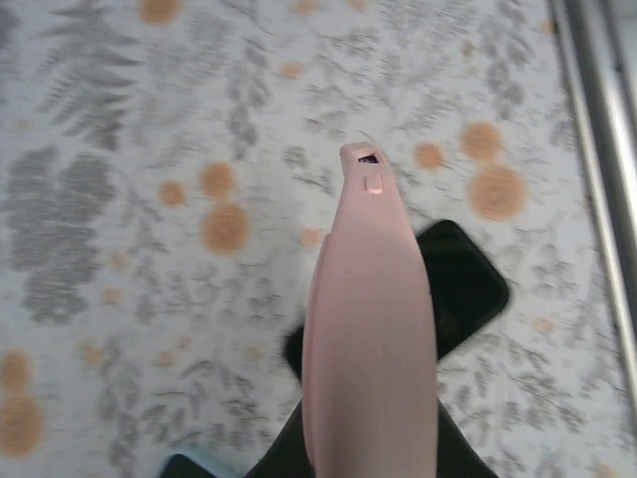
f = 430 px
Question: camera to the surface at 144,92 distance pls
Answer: 0.38 m

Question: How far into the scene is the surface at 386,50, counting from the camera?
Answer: 0.33 m

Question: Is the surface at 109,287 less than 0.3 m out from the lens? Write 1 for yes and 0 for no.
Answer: 0

